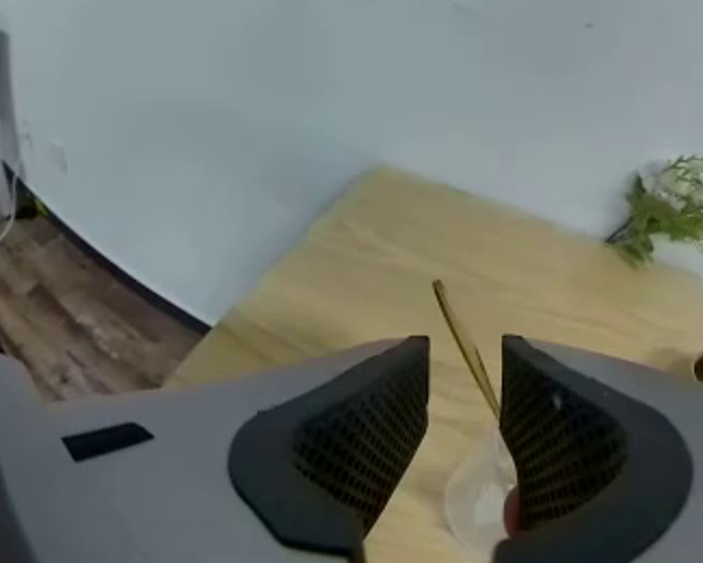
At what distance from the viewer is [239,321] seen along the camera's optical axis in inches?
11.67

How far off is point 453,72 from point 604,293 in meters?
0.37

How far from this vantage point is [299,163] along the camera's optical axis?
54.4cm

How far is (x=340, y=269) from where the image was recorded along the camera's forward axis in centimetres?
34.4

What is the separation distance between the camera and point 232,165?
605 millimetres

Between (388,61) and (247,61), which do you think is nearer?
(388,61)

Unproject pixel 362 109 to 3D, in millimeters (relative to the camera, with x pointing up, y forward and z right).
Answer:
(250, 443, 6)

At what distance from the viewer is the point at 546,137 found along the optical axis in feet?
1.20

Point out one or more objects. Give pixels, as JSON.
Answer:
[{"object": "thin spoon", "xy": [468, 351]}, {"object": "cup", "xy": [474, 499]}]

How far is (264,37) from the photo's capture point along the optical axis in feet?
1.41

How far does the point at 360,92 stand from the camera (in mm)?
428

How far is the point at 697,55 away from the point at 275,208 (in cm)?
74.5

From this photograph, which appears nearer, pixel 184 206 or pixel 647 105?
pixel 647 105

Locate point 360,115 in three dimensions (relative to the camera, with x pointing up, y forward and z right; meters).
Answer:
(0.242, 0.451, 0.003)

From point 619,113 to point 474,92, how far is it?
213 mm

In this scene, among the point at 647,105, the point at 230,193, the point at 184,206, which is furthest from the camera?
the point at 184,206

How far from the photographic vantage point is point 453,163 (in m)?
0.44

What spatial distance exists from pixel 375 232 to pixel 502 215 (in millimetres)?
204
